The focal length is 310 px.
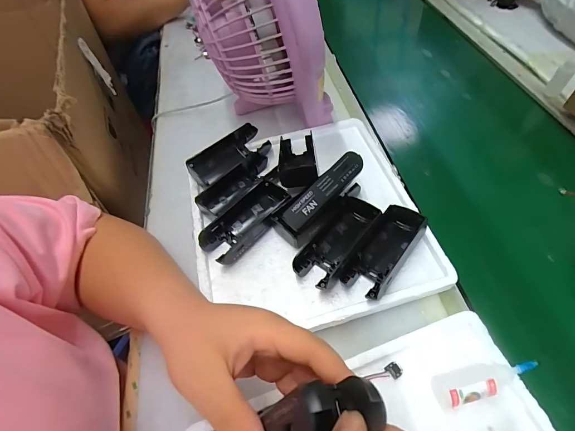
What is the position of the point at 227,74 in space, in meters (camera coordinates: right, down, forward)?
(-0.072, -0.174, 0.394)

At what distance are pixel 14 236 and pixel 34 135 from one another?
13.2 centimetres

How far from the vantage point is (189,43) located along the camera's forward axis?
0.66 meters

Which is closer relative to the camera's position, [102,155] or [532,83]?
[102,155]

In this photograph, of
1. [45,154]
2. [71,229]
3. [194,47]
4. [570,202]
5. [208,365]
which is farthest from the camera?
[194,47]

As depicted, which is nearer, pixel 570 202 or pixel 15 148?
pixel 15 148

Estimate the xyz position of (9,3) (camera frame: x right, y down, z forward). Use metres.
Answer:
(-0.483, -0.371, 0.590)

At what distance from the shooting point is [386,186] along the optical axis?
0.39 meters

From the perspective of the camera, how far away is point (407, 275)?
12.40 inches

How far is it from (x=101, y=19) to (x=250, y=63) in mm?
590

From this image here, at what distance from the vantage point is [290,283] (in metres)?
0.32

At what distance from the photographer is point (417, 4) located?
121.6cm

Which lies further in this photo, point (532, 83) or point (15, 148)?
point (532, 83)

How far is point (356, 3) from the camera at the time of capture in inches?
51.77

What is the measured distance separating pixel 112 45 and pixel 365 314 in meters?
0.86

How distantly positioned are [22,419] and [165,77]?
53.6 centimetres

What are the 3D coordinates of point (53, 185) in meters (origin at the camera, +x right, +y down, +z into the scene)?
(-0.252, -0.032, 0.360)

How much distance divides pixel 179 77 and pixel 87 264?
40.5cm

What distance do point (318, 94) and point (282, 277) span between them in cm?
25.1

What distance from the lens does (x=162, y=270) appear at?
278 mm

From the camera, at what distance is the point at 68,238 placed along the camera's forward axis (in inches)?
11.70

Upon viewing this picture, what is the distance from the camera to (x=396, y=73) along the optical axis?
60.13 inches

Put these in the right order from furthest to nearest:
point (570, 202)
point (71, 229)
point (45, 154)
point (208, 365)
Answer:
point (570, 202) > point (45, 154) > point (71, 229) > point (208, 365)
